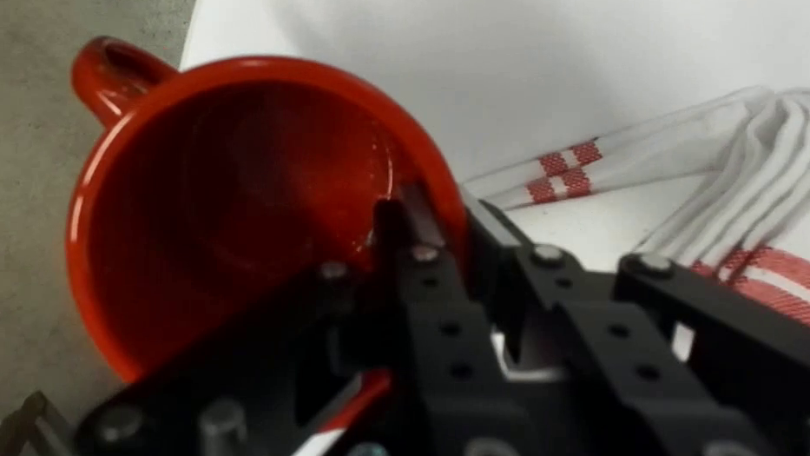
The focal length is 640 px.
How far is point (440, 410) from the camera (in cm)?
7.9
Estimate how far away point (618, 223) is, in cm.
26.4
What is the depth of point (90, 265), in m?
0.155
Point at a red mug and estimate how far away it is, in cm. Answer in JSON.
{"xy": [252, 152], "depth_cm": 20.3}
